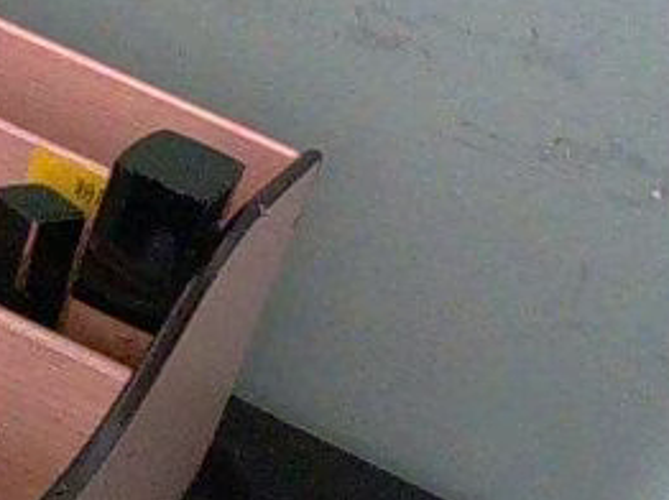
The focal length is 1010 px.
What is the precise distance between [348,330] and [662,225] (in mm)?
135

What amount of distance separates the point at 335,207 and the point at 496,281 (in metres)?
0.072

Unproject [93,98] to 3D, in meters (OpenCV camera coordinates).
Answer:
(-0.081, -0.051, 0.338)

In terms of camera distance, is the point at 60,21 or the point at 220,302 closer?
the point at 220,302

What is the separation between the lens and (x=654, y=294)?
15.55 inches

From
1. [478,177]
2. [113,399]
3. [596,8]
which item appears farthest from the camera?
[478,177]

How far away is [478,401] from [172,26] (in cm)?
20.2

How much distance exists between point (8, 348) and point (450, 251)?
0.212 metres

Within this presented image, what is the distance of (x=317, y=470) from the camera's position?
410mm

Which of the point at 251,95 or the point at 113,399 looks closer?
the point at 113,399

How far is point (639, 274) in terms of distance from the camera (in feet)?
1.292

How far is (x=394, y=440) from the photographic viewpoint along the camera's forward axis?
443 mm

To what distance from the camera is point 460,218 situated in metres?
0.405

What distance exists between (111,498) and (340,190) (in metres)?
0.201

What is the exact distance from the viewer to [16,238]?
25.7 cm

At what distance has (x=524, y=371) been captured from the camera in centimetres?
41.8

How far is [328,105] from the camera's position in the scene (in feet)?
1.333

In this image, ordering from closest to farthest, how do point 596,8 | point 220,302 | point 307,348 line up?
point 220,302, point 596,8, point 307,348

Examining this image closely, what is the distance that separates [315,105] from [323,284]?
0.076 meters

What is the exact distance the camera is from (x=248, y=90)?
0.412 metres

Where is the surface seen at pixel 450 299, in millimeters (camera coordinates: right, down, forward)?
(48, 21, 417)

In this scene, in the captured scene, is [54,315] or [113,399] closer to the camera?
[113,399]

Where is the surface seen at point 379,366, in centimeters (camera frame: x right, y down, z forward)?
(1.9, 5.1, 43.5)
